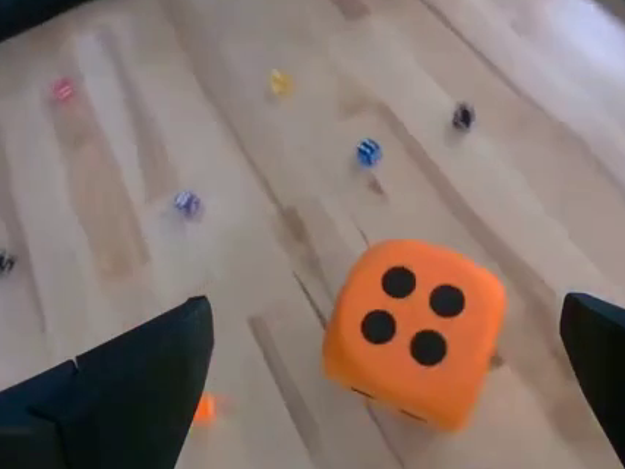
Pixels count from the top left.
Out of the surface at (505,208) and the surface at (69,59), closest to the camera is the surface at (505,208).
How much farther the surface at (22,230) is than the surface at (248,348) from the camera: 3.3 inches.
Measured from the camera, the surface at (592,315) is 3.6 inches away.
